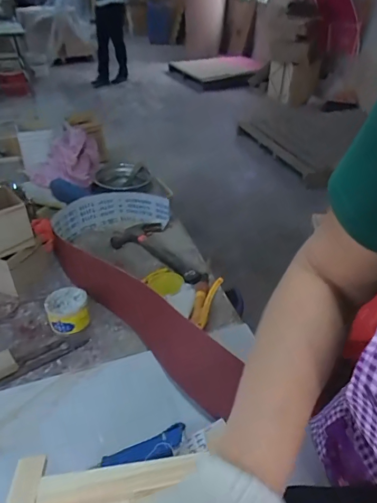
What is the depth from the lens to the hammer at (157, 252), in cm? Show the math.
Edge pixels: (112, 236), (208, 280)
Real size parallel to the image plane ≈ 25.0 cm
Apparent size = √((208 − 112)² + (280 − 236)²) = 106 px
Focal length ≈ 390 px
Depth = focal length × real size ÷ apparent size = 390 × 25.0 ÷ 106 = 92.0 cm
